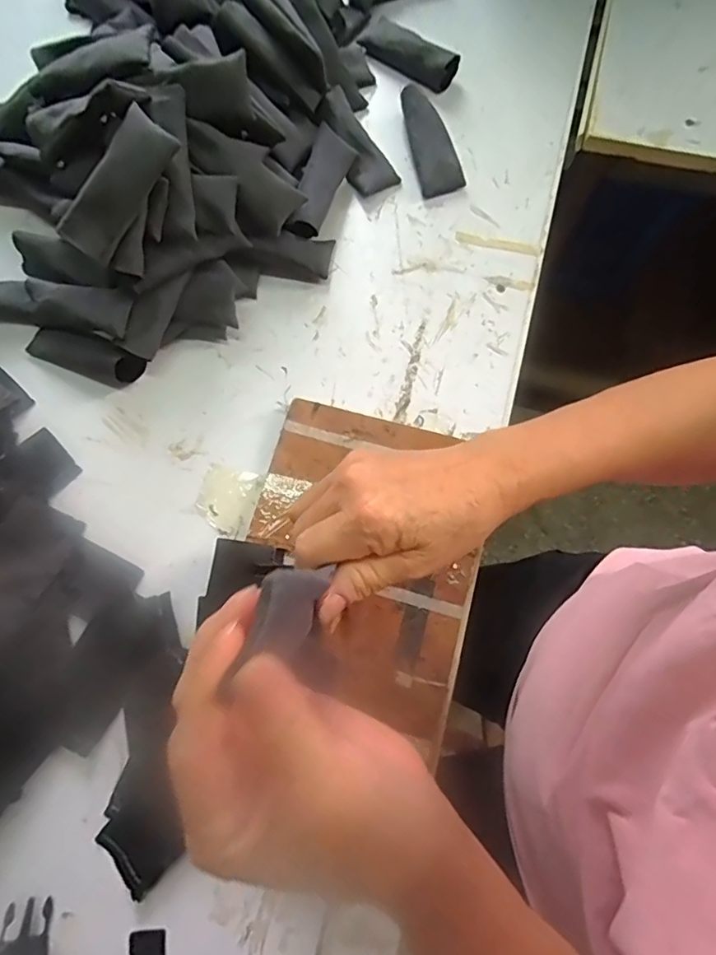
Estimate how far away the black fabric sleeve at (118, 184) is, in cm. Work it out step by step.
Edge pixels: (157, 124), (80, 251)
Actual span ≈ 10.6 cm
Apparent span = √((157 - 80)² + (251 - 124)²) = 149 px
Focal length ≈ 530 px
Distance from the camera = focal length · actual span / apparent span = 530 · 10.6 / 149 = 37.7 cm
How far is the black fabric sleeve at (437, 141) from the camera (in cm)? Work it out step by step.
Edge pixels: (412, 84), (445, 195)
Actual span ≈ 10.8 cm
Apparent span = √((445 - 412)² + (195 - 84)²) = 116 px
Distance from the camera = focal length · actual span / apparent span = 530 · 10.8 / 116 = 49.3 cm
